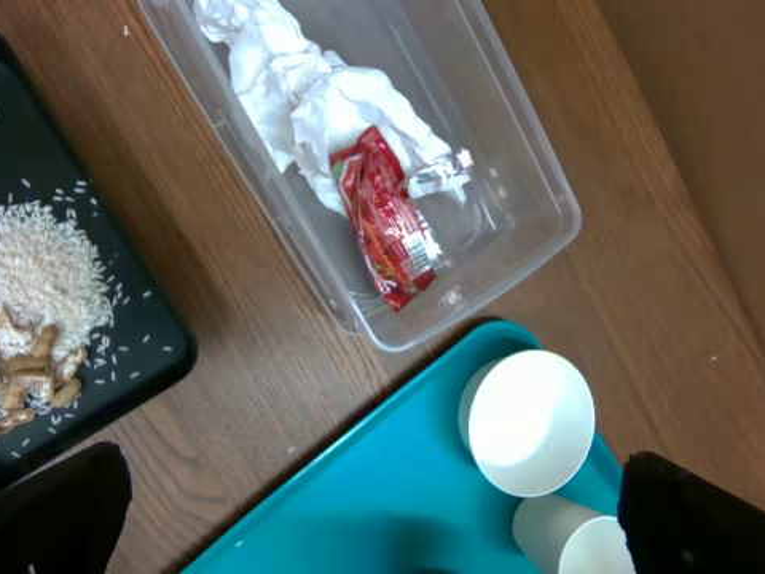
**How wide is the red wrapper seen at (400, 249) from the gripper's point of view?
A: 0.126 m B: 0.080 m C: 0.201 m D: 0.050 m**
D

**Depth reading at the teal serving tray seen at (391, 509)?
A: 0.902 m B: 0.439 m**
B

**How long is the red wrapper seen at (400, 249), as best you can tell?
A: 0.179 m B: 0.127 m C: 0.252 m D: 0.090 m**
B

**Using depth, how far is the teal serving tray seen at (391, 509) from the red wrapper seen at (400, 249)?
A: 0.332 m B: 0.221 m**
B

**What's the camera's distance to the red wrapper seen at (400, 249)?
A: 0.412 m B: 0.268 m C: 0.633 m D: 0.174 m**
A

